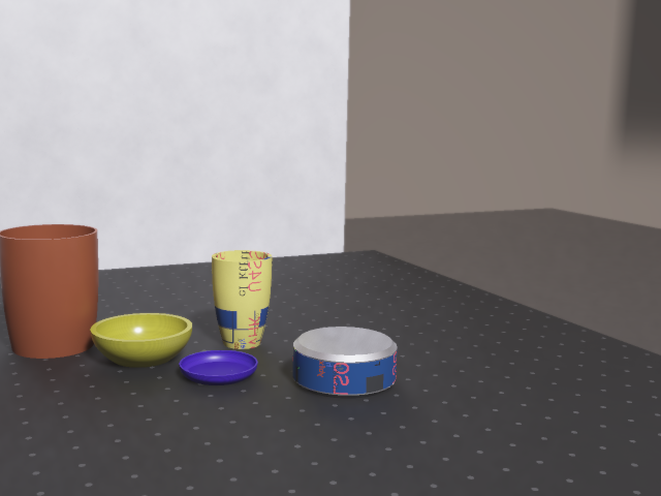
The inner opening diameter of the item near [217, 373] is 6.2 centimetres.
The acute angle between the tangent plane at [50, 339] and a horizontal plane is 83°.
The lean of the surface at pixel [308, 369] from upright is 0°.
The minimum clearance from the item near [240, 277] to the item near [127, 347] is 2.7 centimetres.
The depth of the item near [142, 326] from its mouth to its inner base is 2.6 centimetres.
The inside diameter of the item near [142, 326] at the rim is 7.9 centimetres.
